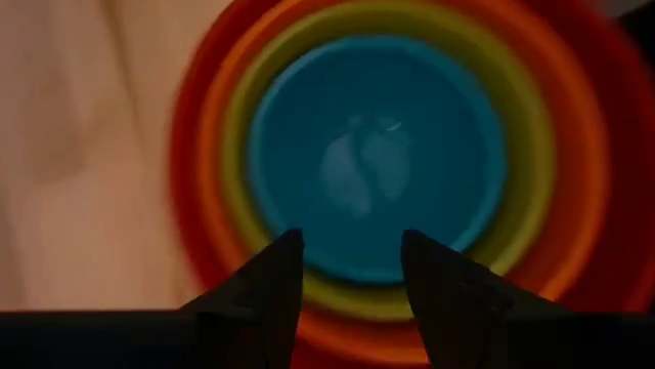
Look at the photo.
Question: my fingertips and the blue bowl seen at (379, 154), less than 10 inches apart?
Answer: yes

